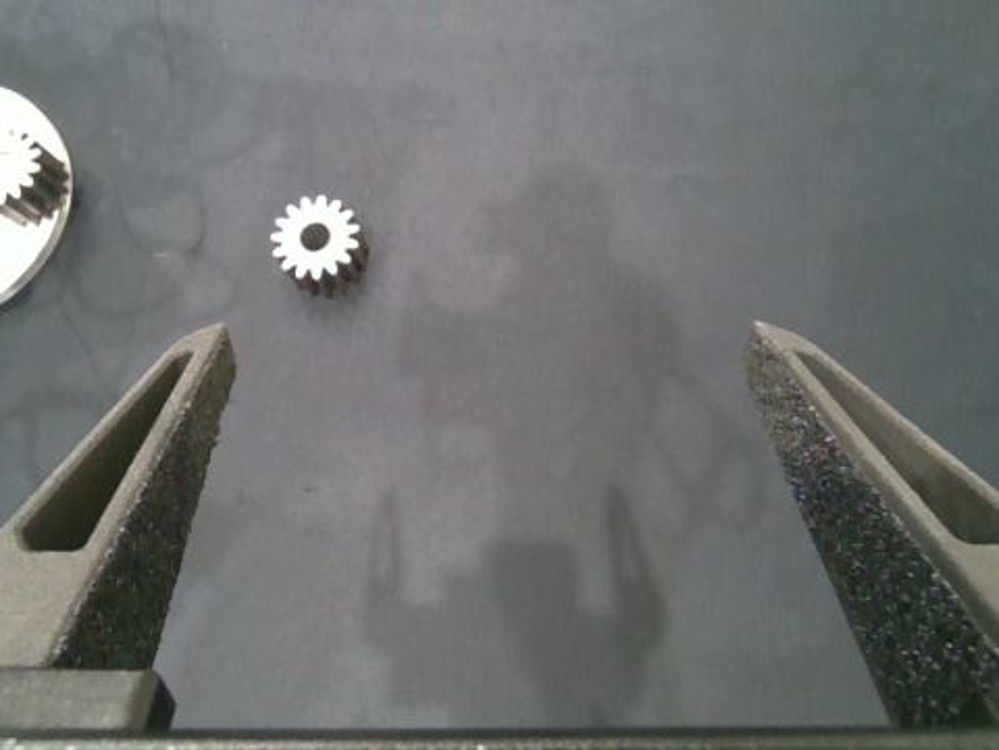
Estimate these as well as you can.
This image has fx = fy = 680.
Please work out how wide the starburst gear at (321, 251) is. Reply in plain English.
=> About 1.6 inches.
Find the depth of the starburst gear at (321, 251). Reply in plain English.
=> 12.4 inches or so.
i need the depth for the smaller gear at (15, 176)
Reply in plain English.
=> About 12.9 inches.
